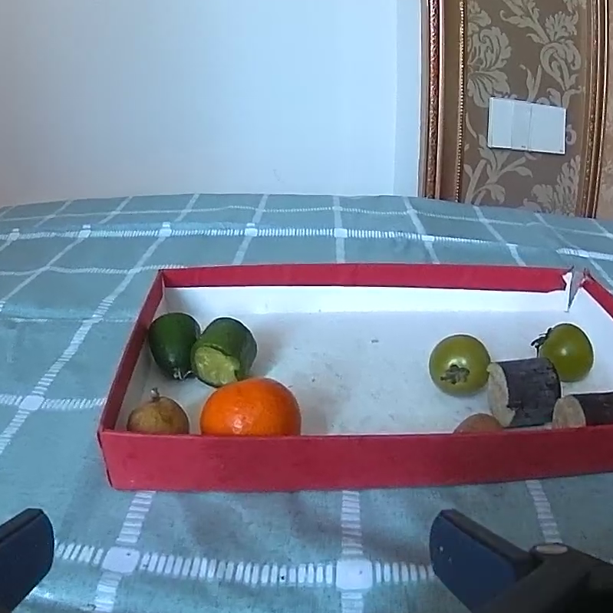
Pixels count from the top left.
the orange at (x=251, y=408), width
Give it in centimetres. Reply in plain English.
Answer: In reality, the orange at (x=251, y=408) is 2.6 centimetres wide.
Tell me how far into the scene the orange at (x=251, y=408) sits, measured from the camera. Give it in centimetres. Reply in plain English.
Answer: The orange at (x=251, y=408) lies at roughly 23.7 centimetres from the camera.
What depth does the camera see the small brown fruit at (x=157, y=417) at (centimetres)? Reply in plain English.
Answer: The small brown fruit at (x=157, y=417) is at a depth of 25.4 centimetres.
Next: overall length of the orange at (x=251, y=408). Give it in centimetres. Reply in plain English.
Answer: Measured along its longest side, the orange at (x=251, y=408) is about 4.1 centimetres.
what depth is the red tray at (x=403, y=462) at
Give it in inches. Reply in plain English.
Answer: The distance from the camera to the red tray at (x=403, y=462) is 9.3 inches.
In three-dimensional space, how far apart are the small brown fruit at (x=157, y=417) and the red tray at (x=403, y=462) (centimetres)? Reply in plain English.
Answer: Straight-line distance, the small brown fruit at (x=157, y=417) to the red tray at (x=403, y=462): 10.9 centimetres.
